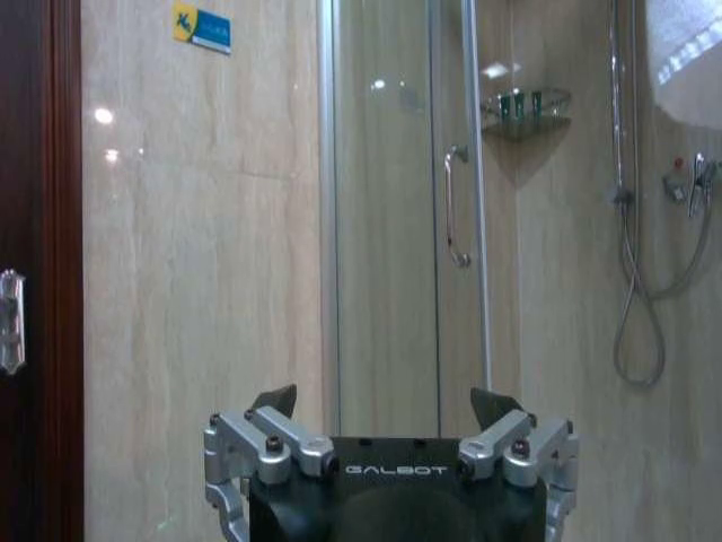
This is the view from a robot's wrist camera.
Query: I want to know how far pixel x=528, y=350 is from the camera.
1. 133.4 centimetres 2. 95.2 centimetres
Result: 1.
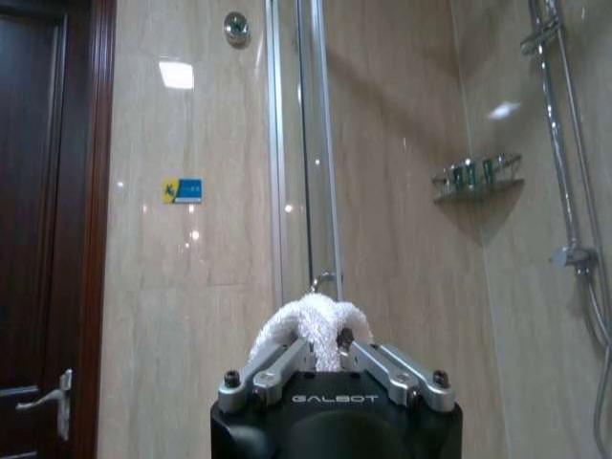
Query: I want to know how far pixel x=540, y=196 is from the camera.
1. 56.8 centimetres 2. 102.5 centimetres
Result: 2.
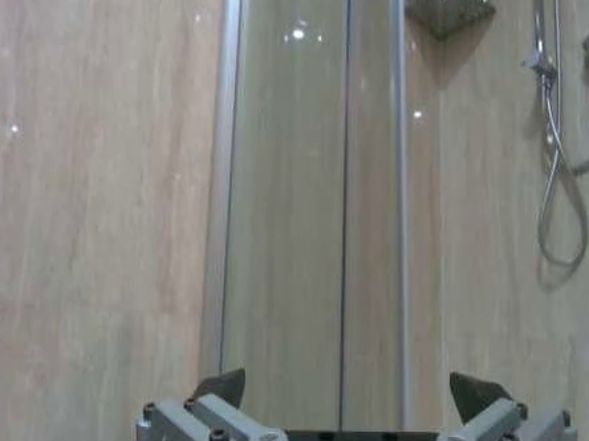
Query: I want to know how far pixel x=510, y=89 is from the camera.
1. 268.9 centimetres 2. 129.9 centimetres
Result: 2.
